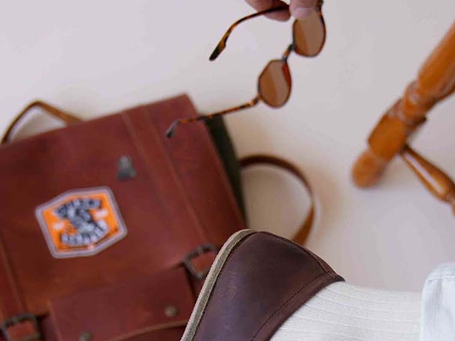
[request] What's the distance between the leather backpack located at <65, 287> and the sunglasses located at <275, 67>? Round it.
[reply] My estimate is 0.3m.
